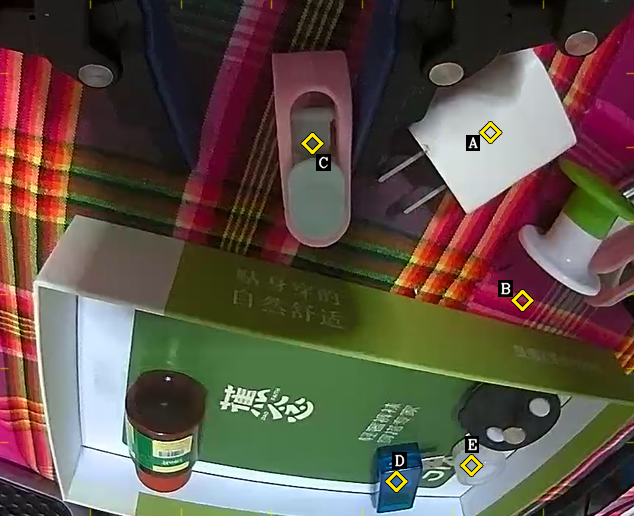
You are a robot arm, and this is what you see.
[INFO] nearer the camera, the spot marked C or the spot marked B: The spot marked C
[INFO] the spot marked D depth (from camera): 0.212 m
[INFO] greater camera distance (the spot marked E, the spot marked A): The spot marked E
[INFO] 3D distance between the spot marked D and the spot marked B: 0.113 m
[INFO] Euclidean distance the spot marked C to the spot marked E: 0.182 m
